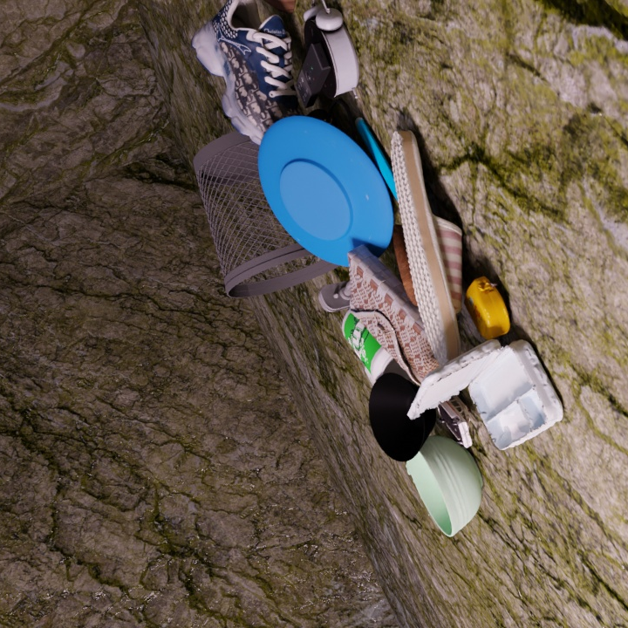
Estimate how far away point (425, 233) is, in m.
0.856
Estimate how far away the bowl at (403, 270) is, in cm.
96.9
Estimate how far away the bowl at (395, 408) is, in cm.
112.1
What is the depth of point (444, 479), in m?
1.125
